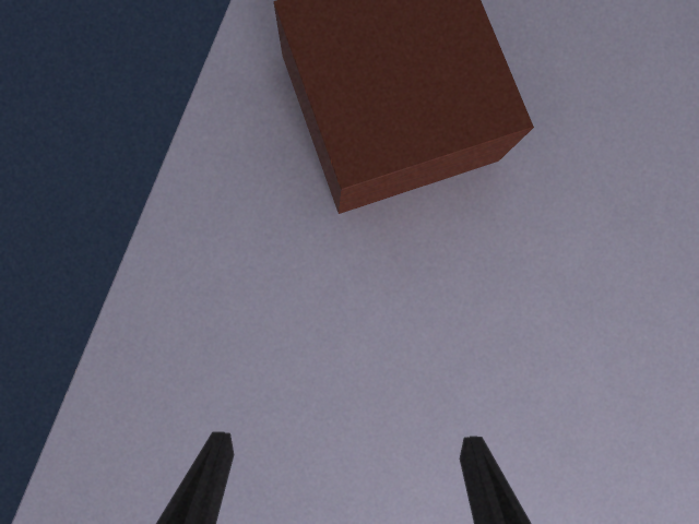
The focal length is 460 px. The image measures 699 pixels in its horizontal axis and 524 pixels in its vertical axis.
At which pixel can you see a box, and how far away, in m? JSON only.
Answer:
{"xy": [399, 92], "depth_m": 0.369}

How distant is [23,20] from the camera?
3.581 ft

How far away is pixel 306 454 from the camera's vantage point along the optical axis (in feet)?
1.319

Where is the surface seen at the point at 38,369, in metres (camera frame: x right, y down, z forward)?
(-0.666, 0.231, 0.985)

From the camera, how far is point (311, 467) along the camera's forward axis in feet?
1.314

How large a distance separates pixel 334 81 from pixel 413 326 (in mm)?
223

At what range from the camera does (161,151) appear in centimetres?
106.4

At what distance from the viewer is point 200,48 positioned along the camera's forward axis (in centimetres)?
110.4

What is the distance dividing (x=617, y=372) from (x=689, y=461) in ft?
0.327

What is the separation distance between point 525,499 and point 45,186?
1123mm

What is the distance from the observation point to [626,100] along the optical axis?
0.464 meters

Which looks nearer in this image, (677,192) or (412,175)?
(412,175)

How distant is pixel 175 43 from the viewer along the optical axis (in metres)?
1.102

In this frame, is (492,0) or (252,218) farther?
(492,0)

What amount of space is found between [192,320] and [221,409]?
0.272ft

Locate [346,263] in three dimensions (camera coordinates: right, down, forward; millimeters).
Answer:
(-3, 2, 427)

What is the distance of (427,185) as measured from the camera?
441 mm

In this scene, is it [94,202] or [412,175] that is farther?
[94,202]
